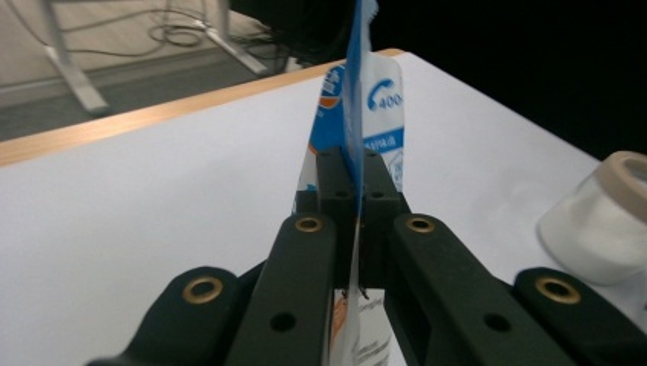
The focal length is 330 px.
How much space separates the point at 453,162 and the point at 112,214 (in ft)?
1.11

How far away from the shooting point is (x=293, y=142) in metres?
0.34

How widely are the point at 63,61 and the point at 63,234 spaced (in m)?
1.53

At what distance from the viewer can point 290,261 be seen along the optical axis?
0.216 feet

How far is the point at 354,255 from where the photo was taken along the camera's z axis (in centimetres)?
8.8

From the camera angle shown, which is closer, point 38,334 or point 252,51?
point 38,334

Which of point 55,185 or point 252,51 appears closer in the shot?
point 55,185

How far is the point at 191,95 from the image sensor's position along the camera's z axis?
1472mm

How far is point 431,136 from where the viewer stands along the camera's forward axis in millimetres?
407

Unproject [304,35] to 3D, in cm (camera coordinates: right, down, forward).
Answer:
(-10.5, -81.2, 181.7)

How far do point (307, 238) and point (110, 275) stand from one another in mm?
192

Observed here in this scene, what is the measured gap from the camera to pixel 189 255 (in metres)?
0.23

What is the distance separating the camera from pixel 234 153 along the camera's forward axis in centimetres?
30.9

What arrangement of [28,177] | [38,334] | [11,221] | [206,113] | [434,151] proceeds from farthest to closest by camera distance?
[434,151] → [206,113] → [28,177] → [11,221] → [38,334]

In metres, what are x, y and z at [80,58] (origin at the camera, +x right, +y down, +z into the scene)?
(-1.090, -0.559, 1.470)

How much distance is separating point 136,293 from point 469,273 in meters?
0.21

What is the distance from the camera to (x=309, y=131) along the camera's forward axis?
1.178 feet
